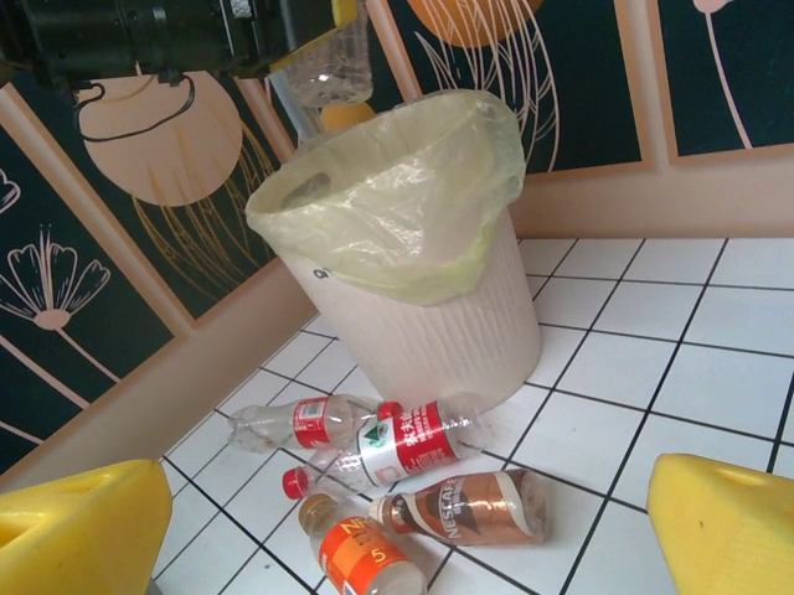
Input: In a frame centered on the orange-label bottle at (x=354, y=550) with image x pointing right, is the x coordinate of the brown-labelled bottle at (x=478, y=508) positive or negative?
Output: Positive.
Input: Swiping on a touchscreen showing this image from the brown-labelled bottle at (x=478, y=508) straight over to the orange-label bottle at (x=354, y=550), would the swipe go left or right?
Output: Left.
